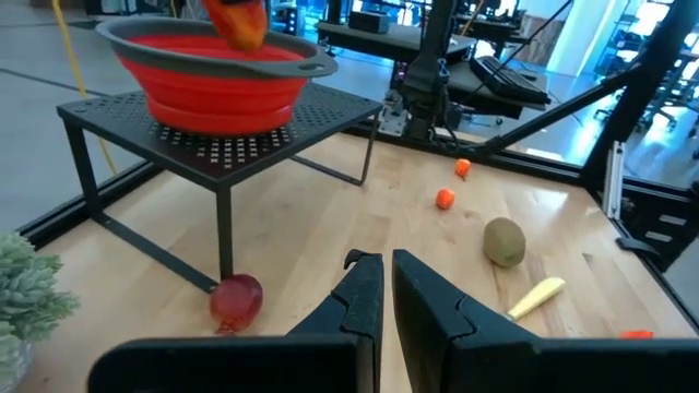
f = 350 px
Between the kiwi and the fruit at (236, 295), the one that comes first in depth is the fruit.
